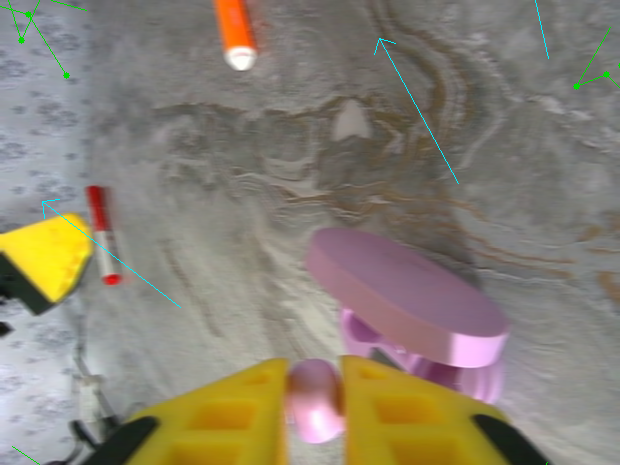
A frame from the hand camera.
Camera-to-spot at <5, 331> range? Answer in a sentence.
The camera is separated from the spot at <5, 331> by 10.0 inches.

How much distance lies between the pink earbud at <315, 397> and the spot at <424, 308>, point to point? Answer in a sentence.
The distance from the pink earbud at <315, 397> to the spot at <424, 308> is 1.2 inches.

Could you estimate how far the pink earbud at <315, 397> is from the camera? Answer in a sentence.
The distance from the camera to the pink earbud at <315, 397> is 3.3 inches.

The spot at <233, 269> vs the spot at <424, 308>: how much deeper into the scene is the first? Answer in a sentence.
The extra depth of the spot at <233, 269> over the spot at <424, 308> is 5.9 inches.

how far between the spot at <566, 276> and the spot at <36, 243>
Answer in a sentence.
A string stretched from the spot at <566, 276> to the spot at <36, 243> would measure 11.5 inches.

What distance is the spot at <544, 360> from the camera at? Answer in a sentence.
The z-distance from the camera to the spot at <544, 360> is 4.2 inches.

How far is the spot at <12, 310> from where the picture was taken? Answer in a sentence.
In this image, the depth of the spot at <12, 310> is roughly 21.9 inches.

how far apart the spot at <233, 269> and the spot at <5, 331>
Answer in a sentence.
The distance separating the spot at <233, 269> and the spot at <5, 331> is roughly 6.6 inches.

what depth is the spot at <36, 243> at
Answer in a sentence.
The spot at <36, 243> sits 9.8 inches from the camera.

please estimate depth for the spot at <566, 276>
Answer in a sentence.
The range from the camera to the spot at <566, 276> is 4.1 inches.

